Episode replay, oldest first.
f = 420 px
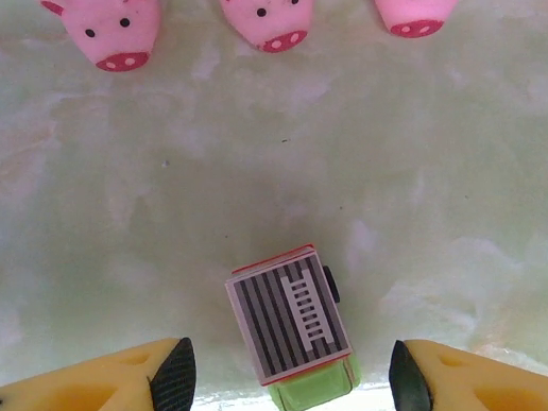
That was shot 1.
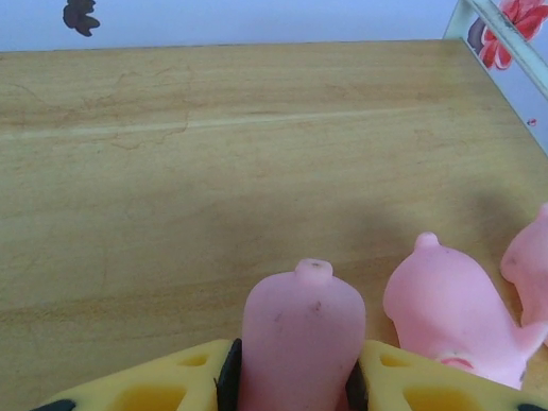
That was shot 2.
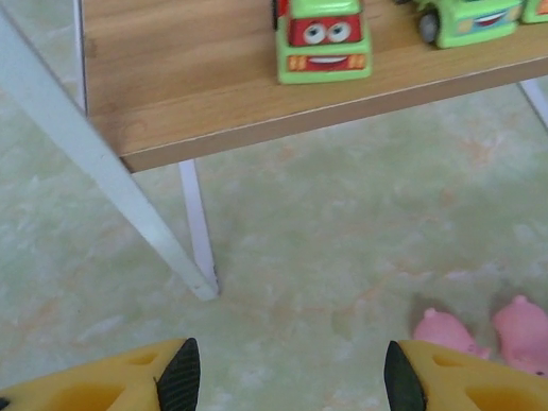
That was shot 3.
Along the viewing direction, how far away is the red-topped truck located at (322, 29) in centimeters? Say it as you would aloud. Twelve centimetres.
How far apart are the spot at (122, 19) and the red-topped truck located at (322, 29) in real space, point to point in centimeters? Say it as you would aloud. Eight centimetres.
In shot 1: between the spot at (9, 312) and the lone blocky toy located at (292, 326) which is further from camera The spot at (9, 312).
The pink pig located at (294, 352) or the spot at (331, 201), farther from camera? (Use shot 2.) The spot at (331, 201).
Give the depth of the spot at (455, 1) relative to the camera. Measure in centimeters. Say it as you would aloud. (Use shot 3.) Thirteen centimetres.
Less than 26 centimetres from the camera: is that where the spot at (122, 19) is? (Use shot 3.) Yes.
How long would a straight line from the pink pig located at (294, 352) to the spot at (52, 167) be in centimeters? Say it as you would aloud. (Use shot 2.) Twelve centimetres.
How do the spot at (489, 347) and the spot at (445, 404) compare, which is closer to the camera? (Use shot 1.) The spot at (445, 404).
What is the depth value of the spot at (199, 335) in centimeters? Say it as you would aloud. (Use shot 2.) Twelve centimetres.
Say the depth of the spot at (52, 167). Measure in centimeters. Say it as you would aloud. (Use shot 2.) Fifteen centimetres.
